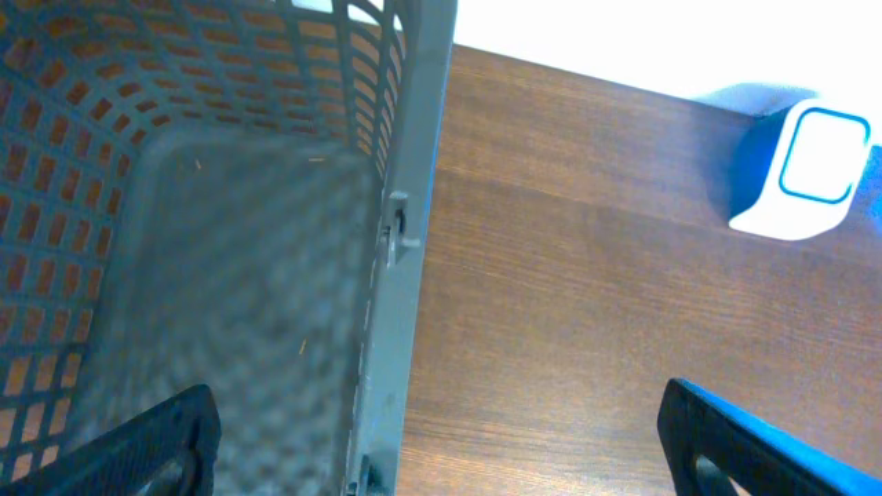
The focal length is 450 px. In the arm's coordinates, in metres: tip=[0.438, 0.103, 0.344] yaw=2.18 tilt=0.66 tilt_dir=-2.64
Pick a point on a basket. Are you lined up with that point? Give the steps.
Basket: at (222, 123)
Going straight down, the gripper lands at: (410, 354)
Gap right in the picture ≈ -0.190 m
Gap up in the picture ≈ 0.218 m
Picture right, in the arm's axes = (cos(yaw), sin(yaw)) = (cos(2.18), sin(2.18)) = (-0.572, 0.820)
Picture up, in the arm's axes = (-sin(yaw), cos(yaw)) = (-0.820, -0.572)
Move = gap right × picture right + gap up × picture up = -0.190 × (-0.572, 0.820) + 0.218 × (-0.820, -0.572) = (-0.070, -0.280) m
New position = tip + move = (0.438, 0.103) + (-0.070, -0.280) = (0.368, -0.177) m
Distance to move = √((-0.070)² + (-0.280)²) = 0.289 m
Lined up (within 0.02 m)? 0.289 ≥ 0.02, so no
